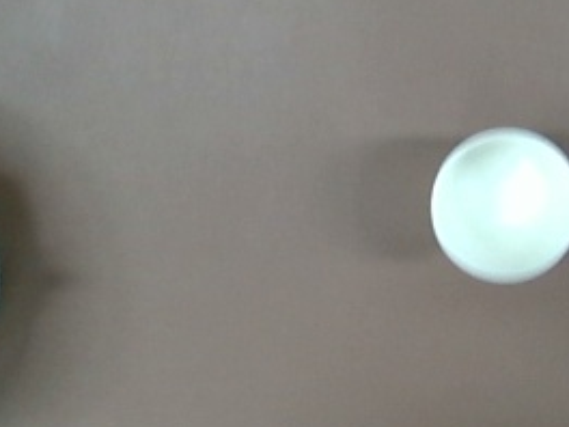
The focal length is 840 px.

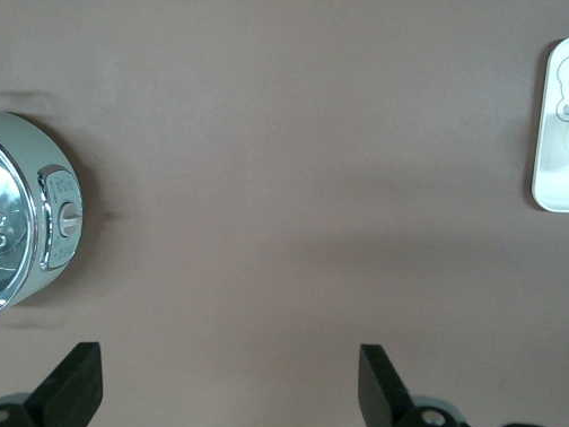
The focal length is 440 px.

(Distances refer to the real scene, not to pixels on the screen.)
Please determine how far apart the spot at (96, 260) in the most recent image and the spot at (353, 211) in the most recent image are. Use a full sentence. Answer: The vector from the spot at (96, 260) in the most recent image to the spot at (353, 211) in the most recent image has a length of 35.5 centimetres.
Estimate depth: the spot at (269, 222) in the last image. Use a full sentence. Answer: In camera coordinates, the spot at (269, 222) in the last image has a depth of 58.6 centimetres.
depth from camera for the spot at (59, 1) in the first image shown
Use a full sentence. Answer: From the lens, the spot at (59, 1) in the first image shown is about 51.5 centimetres away.
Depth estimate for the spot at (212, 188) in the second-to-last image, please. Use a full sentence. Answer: The spot at (212, 188) in the second-to-last image is at a depth of 52.4 centimetres.
